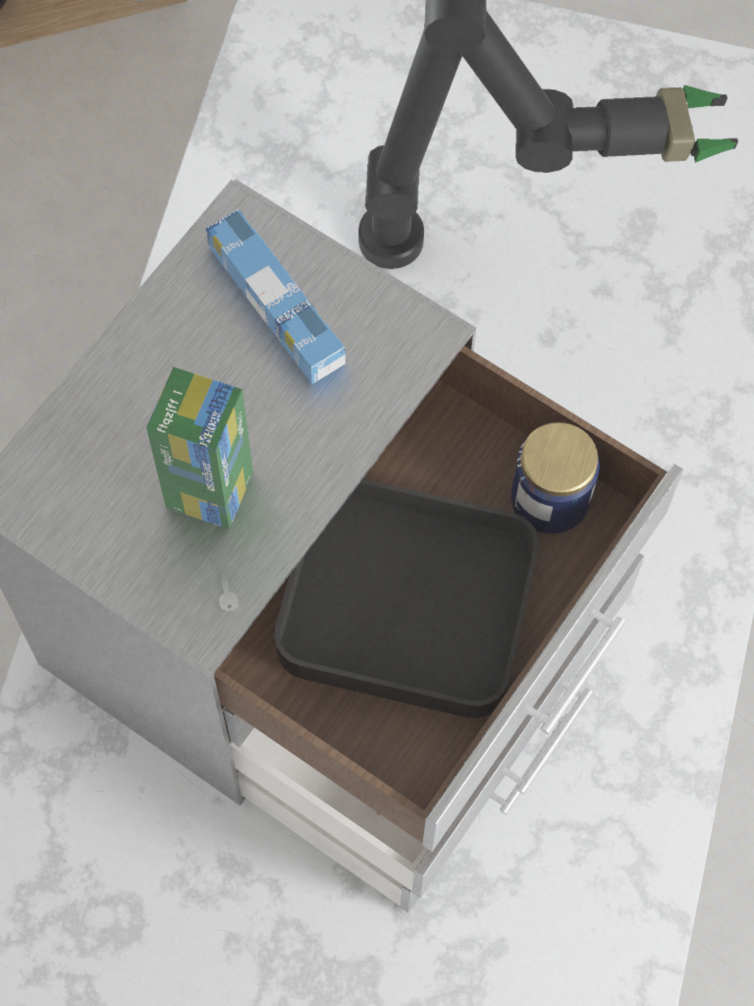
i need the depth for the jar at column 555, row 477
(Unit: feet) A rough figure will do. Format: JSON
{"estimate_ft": 7}
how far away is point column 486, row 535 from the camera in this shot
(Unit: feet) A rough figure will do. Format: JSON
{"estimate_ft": 7}
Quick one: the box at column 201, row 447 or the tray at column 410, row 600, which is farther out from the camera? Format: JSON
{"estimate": "tray"}
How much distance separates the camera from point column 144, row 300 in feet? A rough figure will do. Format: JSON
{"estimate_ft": 7}
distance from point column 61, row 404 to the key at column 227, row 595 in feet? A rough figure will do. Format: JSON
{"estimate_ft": 1}
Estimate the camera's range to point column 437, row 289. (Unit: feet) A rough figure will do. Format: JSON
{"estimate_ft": 9}
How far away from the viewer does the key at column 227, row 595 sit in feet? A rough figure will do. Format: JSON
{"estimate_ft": 7}
